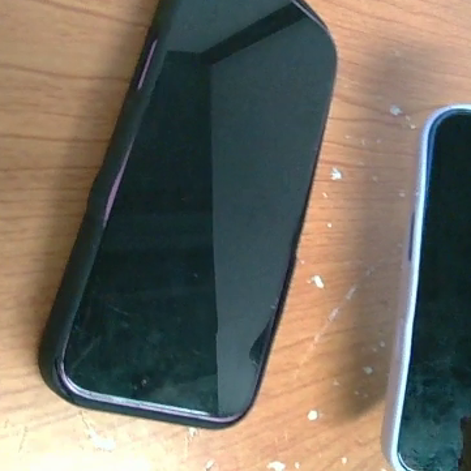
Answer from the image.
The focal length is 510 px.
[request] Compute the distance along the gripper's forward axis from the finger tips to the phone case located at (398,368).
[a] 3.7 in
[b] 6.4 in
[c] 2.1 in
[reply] [a]
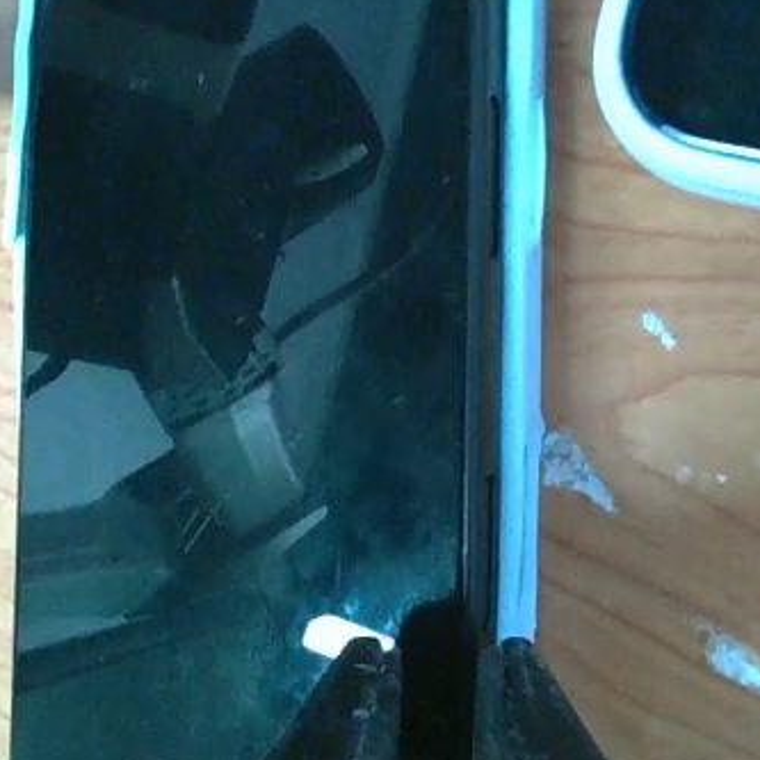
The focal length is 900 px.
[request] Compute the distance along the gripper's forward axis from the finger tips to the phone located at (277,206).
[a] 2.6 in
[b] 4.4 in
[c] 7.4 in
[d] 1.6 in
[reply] [d]
